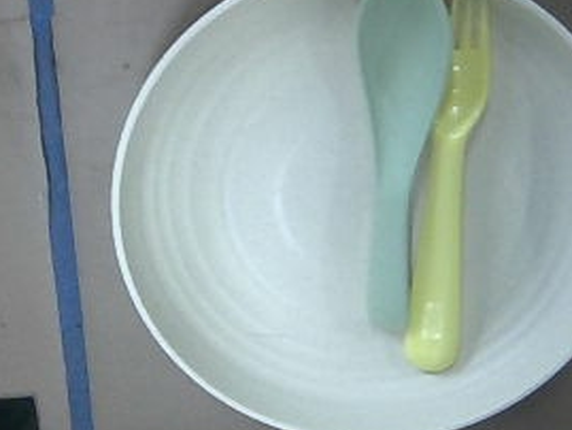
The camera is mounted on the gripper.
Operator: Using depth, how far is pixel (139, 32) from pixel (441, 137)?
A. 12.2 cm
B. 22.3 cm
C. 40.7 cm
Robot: A. 12.2 cm
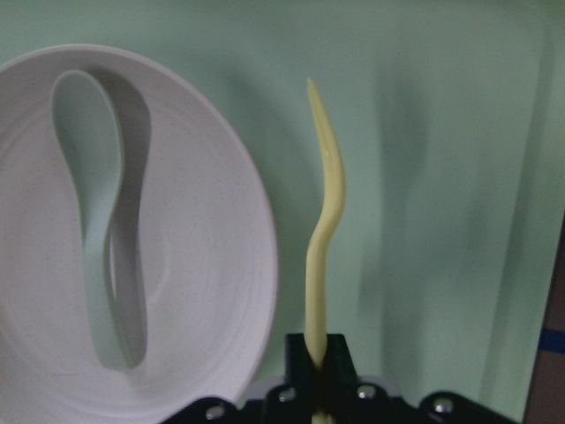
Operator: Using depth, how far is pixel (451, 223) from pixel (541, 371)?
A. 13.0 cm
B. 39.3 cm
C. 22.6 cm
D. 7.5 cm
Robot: D. 7.5 cm
